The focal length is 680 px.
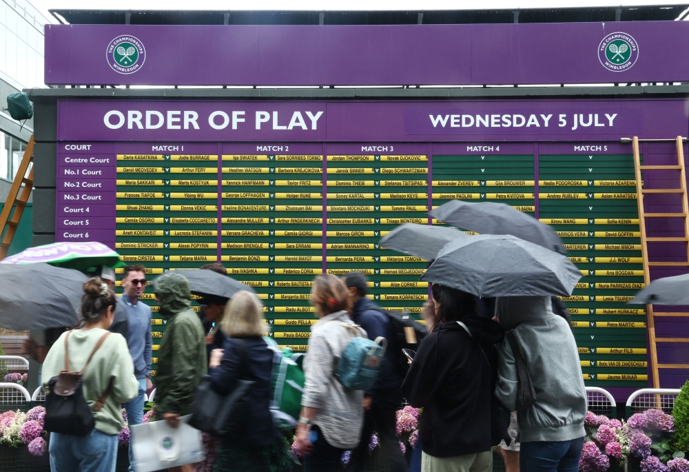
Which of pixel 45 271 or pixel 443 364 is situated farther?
pixel 45 271

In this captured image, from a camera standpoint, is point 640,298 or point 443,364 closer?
point 443,364

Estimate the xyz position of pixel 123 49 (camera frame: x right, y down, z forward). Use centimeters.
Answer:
(-320, -271, 979)

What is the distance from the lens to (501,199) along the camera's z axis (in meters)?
9.67

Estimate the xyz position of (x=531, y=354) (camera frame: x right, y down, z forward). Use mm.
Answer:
(1164, 737, 4203)

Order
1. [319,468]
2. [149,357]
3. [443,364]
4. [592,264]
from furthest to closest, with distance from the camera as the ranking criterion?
[592,264] > [149,357] > [319,468] > [443,364]

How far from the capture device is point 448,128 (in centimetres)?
973

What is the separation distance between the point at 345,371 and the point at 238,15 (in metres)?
7.45

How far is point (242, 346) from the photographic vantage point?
4.26 meters

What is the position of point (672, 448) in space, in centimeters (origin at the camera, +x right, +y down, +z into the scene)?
(329, 213, 679)

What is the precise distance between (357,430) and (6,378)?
781 cm

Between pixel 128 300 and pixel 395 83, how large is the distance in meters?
4.97

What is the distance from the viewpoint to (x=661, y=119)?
9609mm

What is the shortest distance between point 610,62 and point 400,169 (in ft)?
11.1

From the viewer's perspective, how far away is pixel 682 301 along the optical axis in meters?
5.78

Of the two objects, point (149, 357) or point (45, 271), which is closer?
point (45, 271)

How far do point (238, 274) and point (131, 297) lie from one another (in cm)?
265

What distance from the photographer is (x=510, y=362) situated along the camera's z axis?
4.24 meters

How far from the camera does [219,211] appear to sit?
9.65 m

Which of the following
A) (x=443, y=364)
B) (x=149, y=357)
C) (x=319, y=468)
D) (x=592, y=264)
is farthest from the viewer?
(x=592, y=264)

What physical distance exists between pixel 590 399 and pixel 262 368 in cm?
500

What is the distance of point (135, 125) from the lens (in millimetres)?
9758

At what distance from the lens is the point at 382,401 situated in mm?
5285
